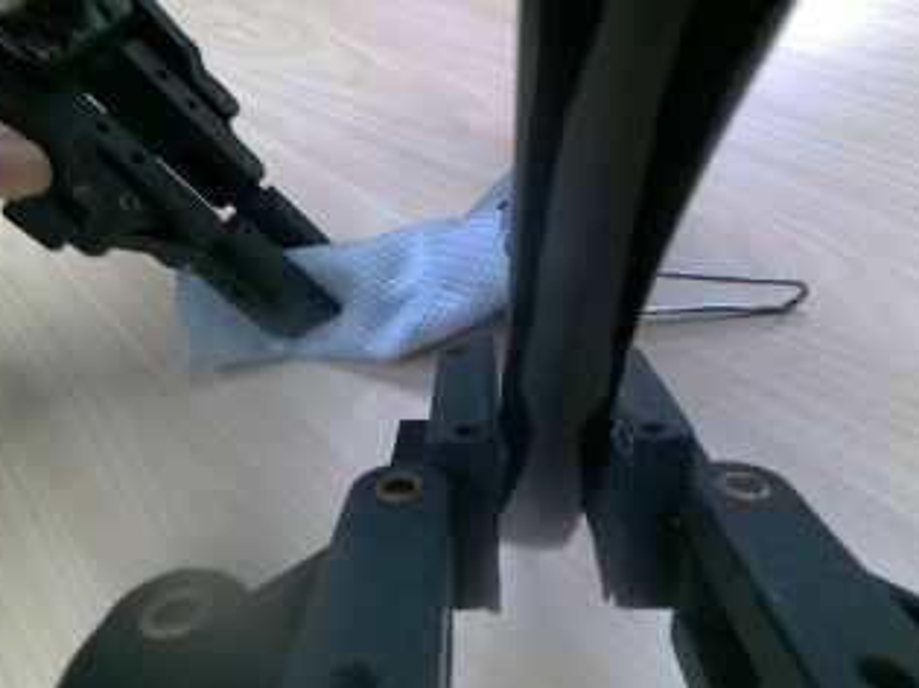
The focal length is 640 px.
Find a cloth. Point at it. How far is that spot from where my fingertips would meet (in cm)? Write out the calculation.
Where the fingertips would meet: at (530, 386), depth ≈ 11.2 cm
Cloth: at (415, 281), depth ≈ 19.5 cm
Ahead = object depth - fingertip depth = 19.5 - 11.2 = 8.3 cm
Right of the fingertips ≈ -2.9 cm
Down from the fingertips ≈ -2.7 cm
Total distance = √(ahead² + right² + down²) = √(8.3² + (-2.9)² + (-2.7)²) = 9.2 cm
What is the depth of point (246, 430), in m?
0.198
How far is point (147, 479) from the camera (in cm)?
19.4
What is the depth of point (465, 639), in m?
0.150
